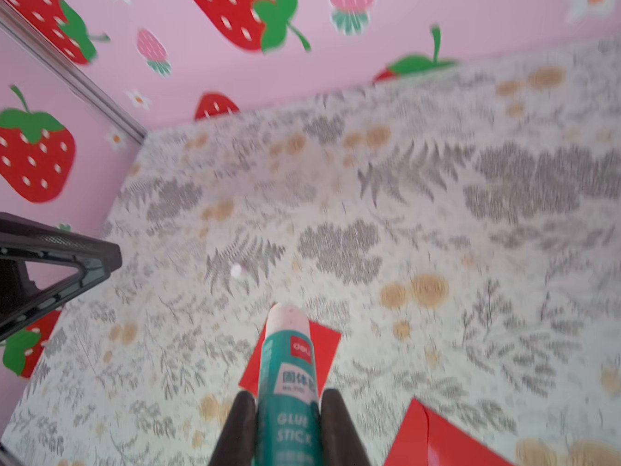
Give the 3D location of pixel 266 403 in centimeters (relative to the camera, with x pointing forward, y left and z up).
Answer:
(7.8, 1.1, -4.0)

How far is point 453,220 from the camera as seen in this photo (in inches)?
15.24

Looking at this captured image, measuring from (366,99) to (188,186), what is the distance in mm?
379

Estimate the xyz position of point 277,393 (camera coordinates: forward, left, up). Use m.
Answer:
(0.079, 0.009, -0.039)

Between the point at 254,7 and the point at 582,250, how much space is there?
0.512 meters

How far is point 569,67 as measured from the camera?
1.358 feet

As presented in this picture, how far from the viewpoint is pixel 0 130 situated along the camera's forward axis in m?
0.563

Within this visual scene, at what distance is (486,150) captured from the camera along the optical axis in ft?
1.342

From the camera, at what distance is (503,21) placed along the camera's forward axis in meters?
0.424

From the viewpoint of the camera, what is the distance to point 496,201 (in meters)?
0.378

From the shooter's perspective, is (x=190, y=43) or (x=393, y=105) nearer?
(x=393, y=105)

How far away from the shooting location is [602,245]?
1.055 ft

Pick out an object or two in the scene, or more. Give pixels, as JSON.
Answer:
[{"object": "glue stick", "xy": [287, 346]}]

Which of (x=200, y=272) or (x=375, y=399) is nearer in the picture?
(x=375, y=399)

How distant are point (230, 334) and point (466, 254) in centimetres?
31.9

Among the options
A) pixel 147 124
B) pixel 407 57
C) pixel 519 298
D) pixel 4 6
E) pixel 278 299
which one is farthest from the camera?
pixel 147 124

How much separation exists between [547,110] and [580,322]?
0.240m

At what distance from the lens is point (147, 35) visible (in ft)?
1.825
